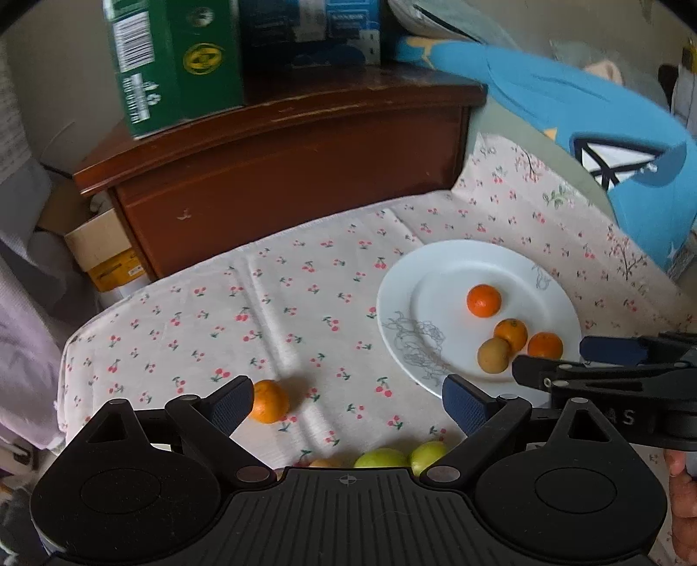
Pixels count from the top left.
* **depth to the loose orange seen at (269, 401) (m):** 0.223
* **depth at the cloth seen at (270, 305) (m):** 0.314
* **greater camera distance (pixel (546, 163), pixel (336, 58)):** pixel (336, 58)
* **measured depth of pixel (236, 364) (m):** 0.272
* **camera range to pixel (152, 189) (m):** 0.273
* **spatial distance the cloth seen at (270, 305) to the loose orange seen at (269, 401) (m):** 0.116
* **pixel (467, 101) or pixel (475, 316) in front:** pixel (475, 316)
